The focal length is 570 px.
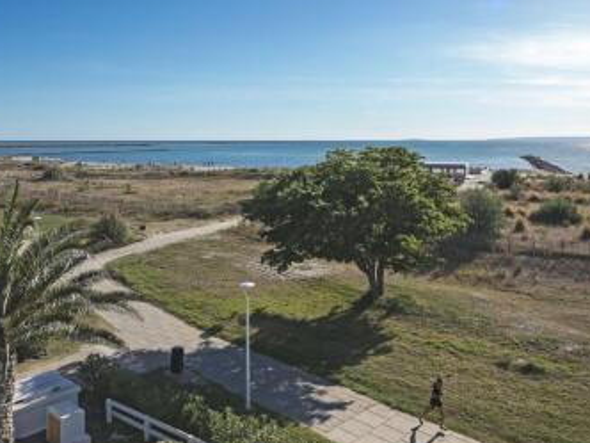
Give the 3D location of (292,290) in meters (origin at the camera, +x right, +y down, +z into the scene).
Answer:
(-0.09, 3.06, 26.28)

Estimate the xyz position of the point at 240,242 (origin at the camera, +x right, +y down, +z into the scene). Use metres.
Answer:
(-3.33, 1.25, 36.03)

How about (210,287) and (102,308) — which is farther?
(210,287)

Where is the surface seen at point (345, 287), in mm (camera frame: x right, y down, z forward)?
(2322, 2926, 26346)

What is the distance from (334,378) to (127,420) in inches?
229

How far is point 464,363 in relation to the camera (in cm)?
1761

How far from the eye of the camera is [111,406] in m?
14.8

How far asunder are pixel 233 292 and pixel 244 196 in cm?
3349

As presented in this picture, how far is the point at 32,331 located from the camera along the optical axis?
12403mm

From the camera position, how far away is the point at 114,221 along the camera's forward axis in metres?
36.6

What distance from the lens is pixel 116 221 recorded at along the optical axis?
120 feet

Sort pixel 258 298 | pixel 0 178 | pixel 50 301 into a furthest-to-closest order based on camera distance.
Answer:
pixel 0 178
pixel 258 298
pixel 50 301

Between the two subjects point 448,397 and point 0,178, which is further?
point 0,178

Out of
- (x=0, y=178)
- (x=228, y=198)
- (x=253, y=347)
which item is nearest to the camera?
(x=253, y=347)

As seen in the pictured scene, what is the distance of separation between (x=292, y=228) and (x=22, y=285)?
1055 cm

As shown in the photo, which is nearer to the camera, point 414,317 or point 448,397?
point 448,397

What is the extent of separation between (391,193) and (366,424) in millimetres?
9481

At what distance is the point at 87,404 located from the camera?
15775mm

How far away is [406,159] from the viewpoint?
955 inches

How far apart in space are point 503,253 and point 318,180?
1289 centimetres

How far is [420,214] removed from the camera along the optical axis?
70.6ft

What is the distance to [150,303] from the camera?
24612 mm

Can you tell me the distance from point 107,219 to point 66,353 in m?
18.3
